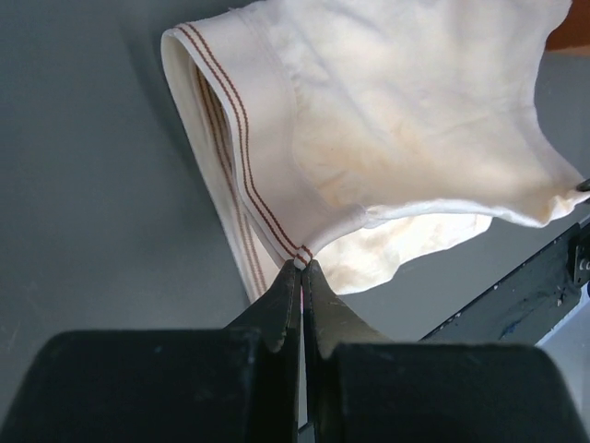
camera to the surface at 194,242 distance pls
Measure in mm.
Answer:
around 181 millimeters
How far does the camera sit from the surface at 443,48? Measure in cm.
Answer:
around 21.0 centimeters
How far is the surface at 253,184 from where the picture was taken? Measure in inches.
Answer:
around 5.9 inches
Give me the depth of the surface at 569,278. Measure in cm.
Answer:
around 41.3 centimeters
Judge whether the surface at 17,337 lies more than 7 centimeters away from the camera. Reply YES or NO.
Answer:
YES
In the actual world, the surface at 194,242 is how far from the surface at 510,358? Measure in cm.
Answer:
around 16.5 centimeters
